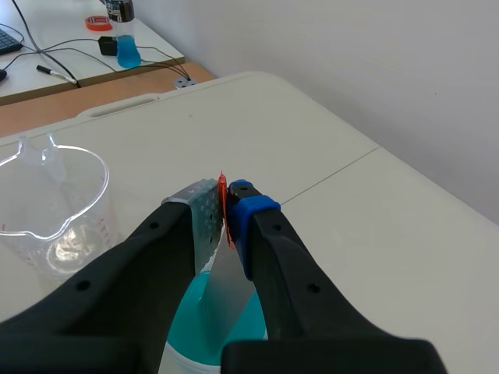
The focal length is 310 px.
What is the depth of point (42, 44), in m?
0.937
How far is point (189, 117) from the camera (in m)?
0.449
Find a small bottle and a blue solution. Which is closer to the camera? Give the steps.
Small bottle: pixel (120, 19), depth ≈ 81.4 cm
Blue solution: pixel (129, 58), depth ≈ 90.4 cm
Comparison: 81.4 < 90.4
Closer to the camera: small bottle
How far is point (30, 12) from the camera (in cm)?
107.6
